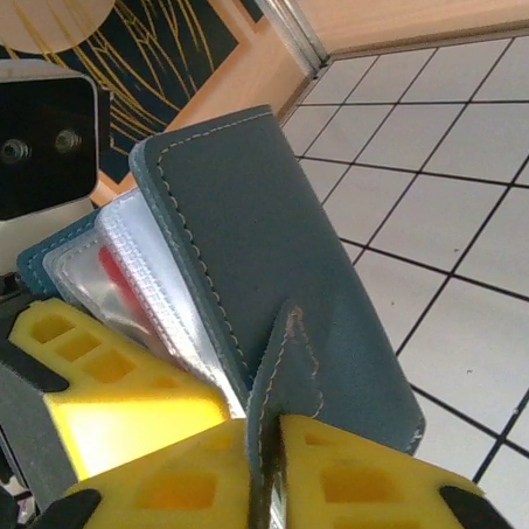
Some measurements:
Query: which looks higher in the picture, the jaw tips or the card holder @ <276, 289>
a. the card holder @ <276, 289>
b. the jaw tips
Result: a. the card holder @ <276, 289>
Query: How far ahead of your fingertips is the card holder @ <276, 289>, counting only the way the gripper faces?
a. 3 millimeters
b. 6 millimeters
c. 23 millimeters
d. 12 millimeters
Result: c. 23 millimeters
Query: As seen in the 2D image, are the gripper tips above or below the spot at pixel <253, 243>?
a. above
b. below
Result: b. below
